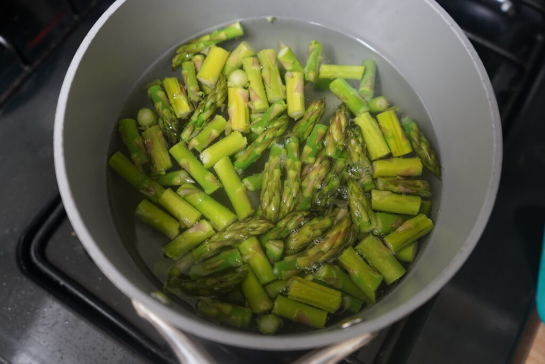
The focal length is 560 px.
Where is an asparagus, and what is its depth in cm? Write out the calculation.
Position in the image: (291, 177)
Opposite edges: (287, 214), (295, 137)
Apparent span = sqrt((295 - 287)^2 + (214 - 137)^2) = 77 px
Real span ≈ 4.0 cm
Depth = focal length * real span / apparent span = 560 * 4.0 / 77 = 29.1 cm
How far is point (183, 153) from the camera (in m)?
0.290
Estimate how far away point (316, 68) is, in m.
0.318
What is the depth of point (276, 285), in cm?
26.7
